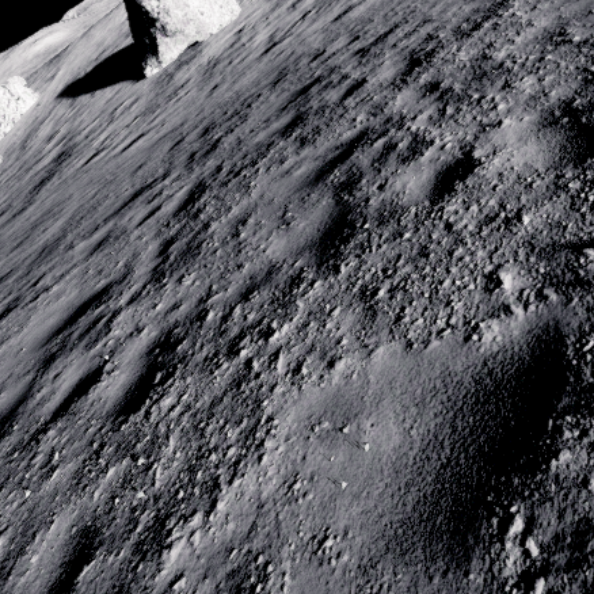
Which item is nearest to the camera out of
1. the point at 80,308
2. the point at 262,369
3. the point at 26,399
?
the point at 262,369

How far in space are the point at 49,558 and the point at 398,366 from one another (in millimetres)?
2645

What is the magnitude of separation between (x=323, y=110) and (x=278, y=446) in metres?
5.93

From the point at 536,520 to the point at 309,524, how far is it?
104 cm

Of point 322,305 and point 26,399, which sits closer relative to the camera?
point 322,305

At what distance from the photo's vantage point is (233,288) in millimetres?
4338

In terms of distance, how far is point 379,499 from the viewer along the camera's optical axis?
2027mm

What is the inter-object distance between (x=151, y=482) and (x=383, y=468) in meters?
1.70

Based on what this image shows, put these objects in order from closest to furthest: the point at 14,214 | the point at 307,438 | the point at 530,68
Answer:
the point at 307,438
the point at 530,68
the point at 14,214

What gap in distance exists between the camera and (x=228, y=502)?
2.53m

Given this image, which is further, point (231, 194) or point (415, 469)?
point (231, 194)

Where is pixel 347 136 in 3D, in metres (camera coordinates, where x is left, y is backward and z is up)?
(-0.69, -5.63, 2.10)

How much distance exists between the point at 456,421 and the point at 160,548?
183cm

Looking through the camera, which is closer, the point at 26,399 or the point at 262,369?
the point at 262,369

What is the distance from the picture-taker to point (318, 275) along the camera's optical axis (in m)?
3.67

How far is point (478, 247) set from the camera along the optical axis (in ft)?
9.35

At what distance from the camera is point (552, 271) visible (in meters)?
2.37

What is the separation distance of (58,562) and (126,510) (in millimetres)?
536

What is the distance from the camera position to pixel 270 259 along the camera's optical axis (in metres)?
4.34

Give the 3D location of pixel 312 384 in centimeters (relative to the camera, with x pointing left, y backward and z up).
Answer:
(-11, -281, -57)

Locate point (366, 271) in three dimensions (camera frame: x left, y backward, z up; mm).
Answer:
(-557, -3331, 194)

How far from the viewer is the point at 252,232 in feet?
16.6

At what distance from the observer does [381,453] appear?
2.18 metres
